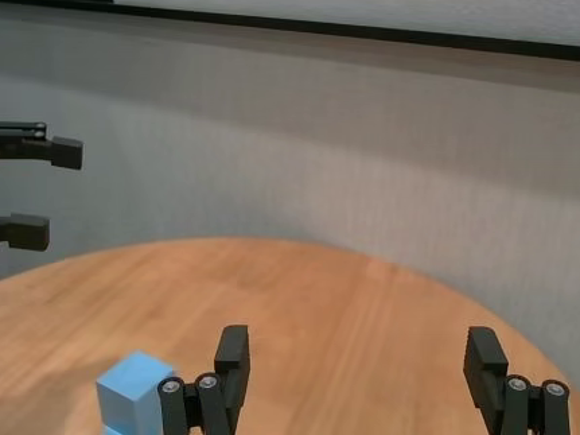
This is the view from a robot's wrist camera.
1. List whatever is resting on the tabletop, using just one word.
Blocks
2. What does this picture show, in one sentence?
It shows a black robot gripper over a wooden table, with something blue and block-shaped at the lower left and a grey wall behind.
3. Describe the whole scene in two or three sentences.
A rounded wooden tabletop stands in front of a plain grey wall or partition with a dark strip along its top. Two black gripper fingers reach in from the bottom, with a light blue block beside the left one. Two more black finger-like parts poke in from the left edge.
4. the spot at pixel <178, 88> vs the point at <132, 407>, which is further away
The spot at pixel <178, 88>.
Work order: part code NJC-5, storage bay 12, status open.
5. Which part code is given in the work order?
NJC-5
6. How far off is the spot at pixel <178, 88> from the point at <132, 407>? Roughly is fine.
484 mm.
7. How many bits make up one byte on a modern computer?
Eight bits
